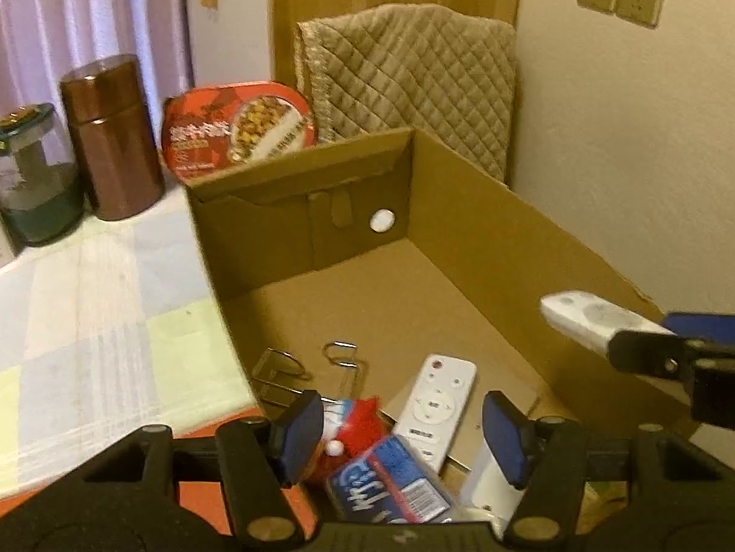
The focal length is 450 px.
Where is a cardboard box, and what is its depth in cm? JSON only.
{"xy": [476, 220], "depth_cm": 36.4}
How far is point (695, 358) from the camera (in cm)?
13.6
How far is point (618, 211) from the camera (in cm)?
77.3
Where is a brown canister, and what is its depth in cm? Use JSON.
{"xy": [113, 138], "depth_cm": 42.8}
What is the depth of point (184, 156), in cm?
51.6
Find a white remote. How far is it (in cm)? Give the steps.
Location: (437, 406)
Edge pixels: (407, 396), (461, 421)
Apparent span = sqrt((461 - 407)**2 + (421 - 396)**2) = 60 px
Real span ~ 4.1 cm
Depth = focal length * real span / apparent span = 450 * 4.1 / 60 = 30.7 cm
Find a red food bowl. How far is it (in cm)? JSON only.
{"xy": [240, 129], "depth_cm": 51.3}
